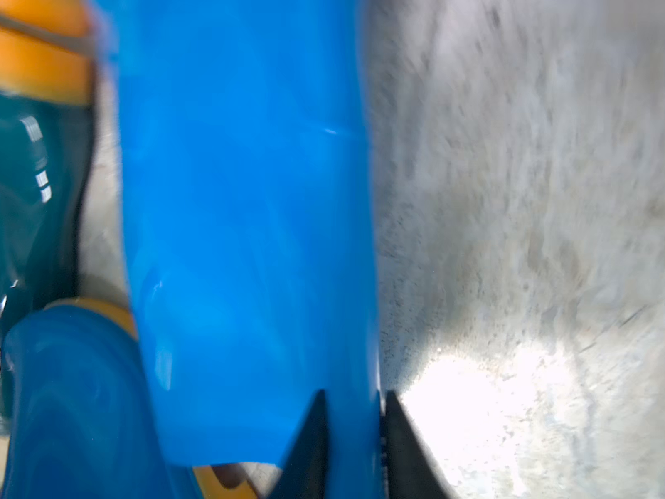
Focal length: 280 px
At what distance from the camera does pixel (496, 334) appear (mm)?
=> about 130 mm
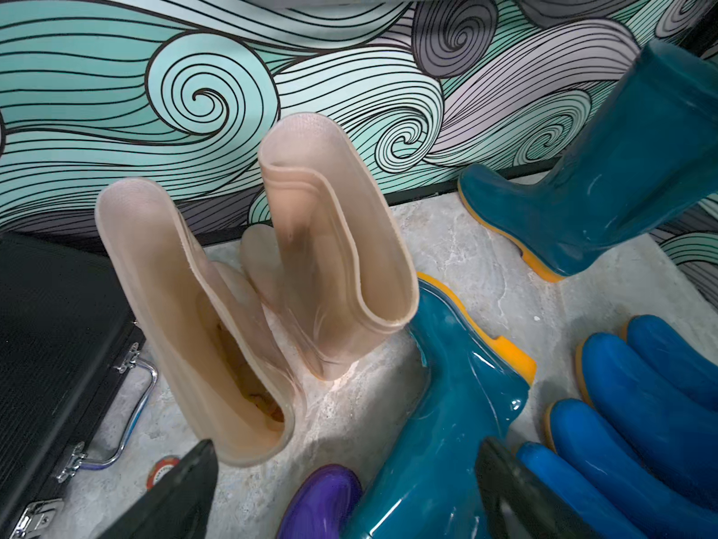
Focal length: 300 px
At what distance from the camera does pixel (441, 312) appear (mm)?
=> about 371 mm
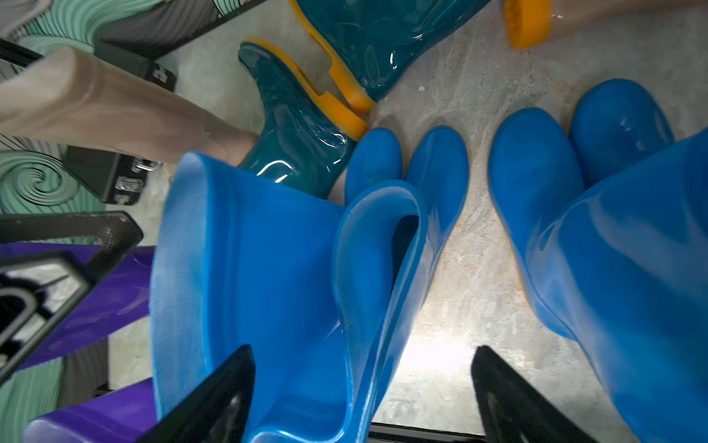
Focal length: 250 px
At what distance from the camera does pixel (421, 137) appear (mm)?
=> about 371 mm
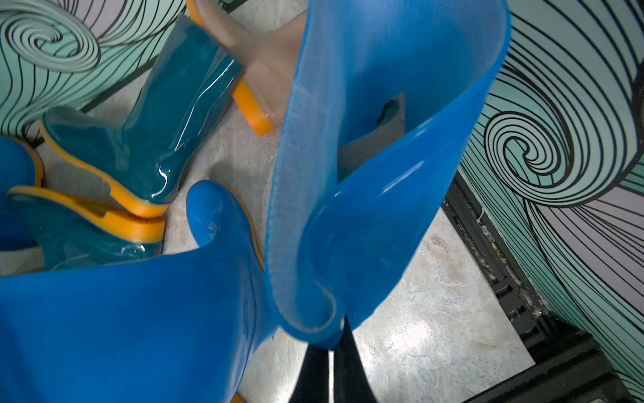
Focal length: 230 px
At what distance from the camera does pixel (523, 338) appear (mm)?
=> about 321 mm
